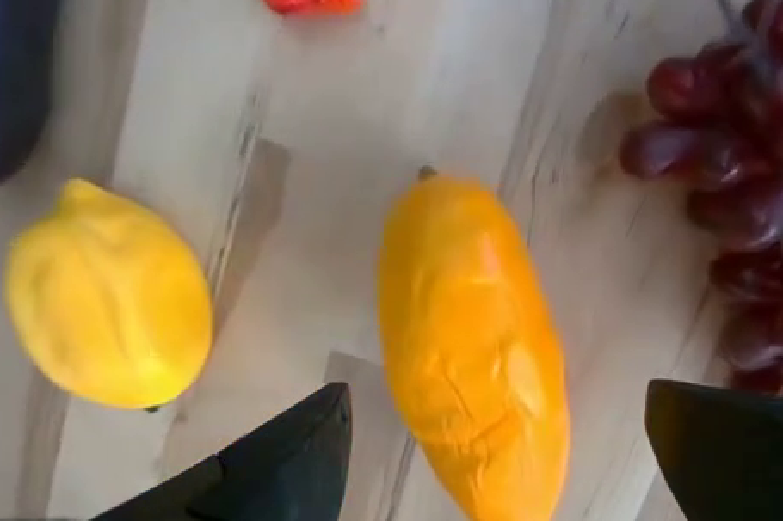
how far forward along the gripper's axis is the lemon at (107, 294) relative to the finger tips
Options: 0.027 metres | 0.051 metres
0.051 metres
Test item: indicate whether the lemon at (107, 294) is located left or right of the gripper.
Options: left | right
left
